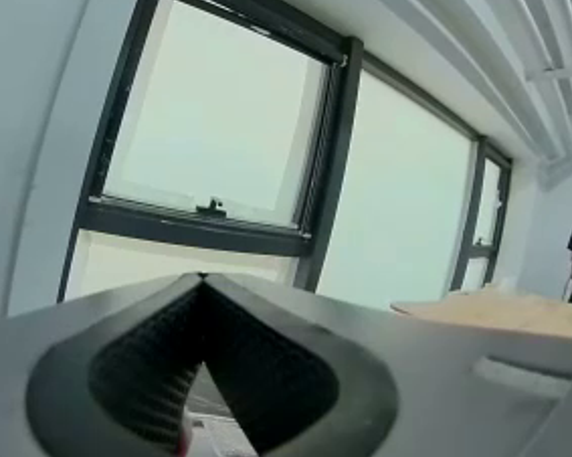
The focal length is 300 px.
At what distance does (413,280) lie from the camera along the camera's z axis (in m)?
2.062

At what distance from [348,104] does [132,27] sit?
0.917 metres

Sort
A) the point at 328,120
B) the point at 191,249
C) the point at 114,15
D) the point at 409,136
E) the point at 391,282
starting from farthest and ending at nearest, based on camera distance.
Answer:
1. the point at 391,282
2. the point at 409,136
3. the point at 328,120
4. the point at 191,249
5. the point at 114,15

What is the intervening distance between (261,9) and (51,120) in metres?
0.853

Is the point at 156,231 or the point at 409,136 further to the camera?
the point at 409,136

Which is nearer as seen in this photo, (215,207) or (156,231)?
(156,231)

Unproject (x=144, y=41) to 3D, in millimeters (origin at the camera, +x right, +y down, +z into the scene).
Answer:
(-409, -546, 719)

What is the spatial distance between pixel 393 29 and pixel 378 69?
1.047ft

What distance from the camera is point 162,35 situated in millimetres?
782

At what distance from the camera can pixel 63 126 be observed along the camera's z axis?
17.02 inches

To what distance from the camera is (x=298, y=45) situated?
1.065 metres

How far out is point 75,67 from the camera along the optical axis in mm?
411

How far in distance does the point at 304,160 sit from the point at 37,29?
1.068m

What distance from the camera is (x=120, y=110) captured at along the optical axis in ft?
2.429

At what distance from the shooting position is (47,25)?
0.359 metres

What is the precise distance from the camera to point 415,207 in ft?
6.145

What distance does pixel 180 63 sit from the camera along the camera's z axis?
84.9cm

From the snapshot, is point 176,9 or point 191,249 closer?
point 176,9

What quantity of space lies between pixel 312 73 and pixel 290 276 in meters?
0.864

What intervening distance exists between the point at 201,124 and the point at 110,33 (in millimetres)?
536

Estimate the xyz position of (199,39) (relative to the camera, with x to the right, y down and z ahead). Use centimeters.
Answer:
(-27.2, -62.6, 85.6)

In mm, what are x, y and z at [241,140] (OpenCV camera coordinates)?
(-155, -315, 1074)

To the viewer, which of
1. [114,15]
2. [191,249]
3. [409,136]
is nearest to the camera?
[114,15]
